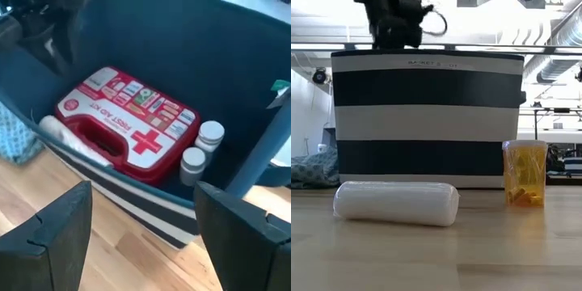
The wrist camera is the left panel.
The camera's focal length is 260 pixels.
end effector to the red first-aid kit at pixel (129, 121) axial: 359 millimetres
